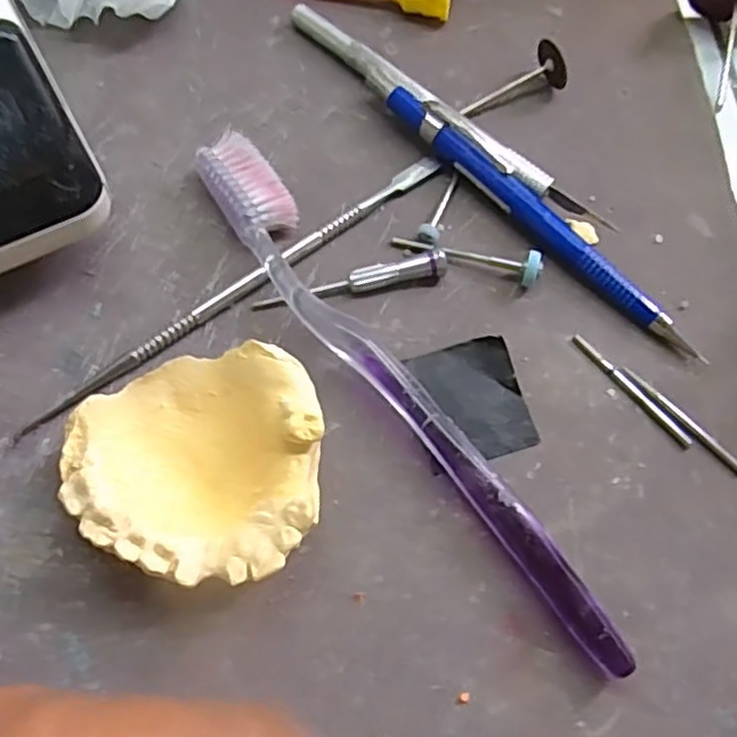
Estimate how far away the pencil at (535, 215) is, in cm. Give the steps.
Edges: (369, 69), (691, 358)
True size across the line of sight ≈ 13.7 cm
Apparent size = √((691 − 369)² + (358 − 69)²) = 433 px
Focal length ≈ 690 px
Depth = focal length × true size ÷ apparent size = 690 × 13.7 ÷ 433 = 21.8 cm
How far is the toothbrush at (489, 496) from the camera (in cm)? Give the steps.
Edges: (213, 144), (617, 676)
True size across the line of sight ≈ 18.7 cm
Apparent size = √((617 − 213)² + (676 − 144)²) = 668 px
Depth = focal length × true size ÷ apparent size = 690 × 18.7 ÷ 668 = 19.3 cm
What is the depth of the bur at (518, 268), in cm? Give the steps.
Edges: (390, 244), (542, 258)
True size across the line of sight ≈ 4.7 cm
Apparent size = √((542 − 390)² + (258 − 244)²) = 153 px
Depth = focal length × true size ÷ apparent size = 690 × 4.7 ÷ 153 = 21.2 cm
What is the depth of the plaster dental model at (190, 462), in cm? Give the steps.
Edges: (59, 462), (319, 462)
True size across the line of sight ≈ 6.6 cm
Apparent size = 319 − 59 = 260 px
Depth = focal length × true size ÷ apparent size = 690 × 6.6 ÷ 260 = 17.5 cm
